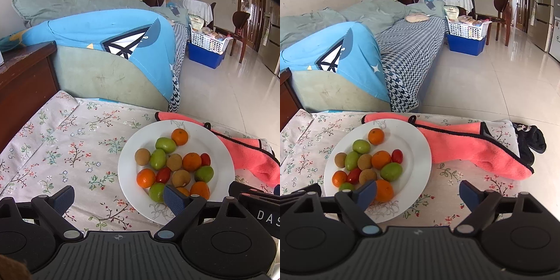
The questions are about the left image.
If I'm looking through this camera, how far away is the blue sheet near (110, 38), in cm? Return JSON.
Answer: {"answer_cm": 29.1}
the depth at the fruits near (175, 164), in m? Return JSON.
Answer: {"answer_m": 0.249}
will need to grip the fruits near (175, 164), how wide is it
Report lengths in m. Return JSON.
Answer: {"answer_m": 0.027}
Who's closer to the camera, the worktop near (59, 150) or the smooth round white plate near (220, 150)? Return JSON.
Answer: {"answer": "smooth round white plate"}
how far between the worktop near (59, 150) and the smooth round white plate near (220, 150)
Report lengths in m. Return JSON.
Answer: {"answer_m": 0.321}
